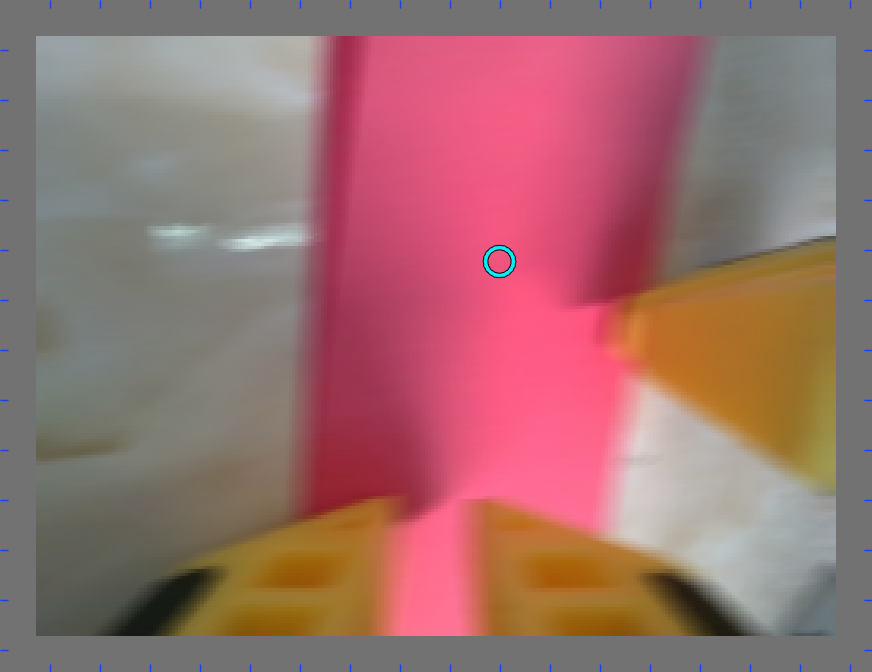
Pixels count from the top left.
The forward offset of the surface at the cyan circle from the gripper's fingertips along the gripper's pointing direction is 0.9 inches.
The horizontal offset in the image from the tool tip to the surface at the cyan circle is 0.5 inches right.
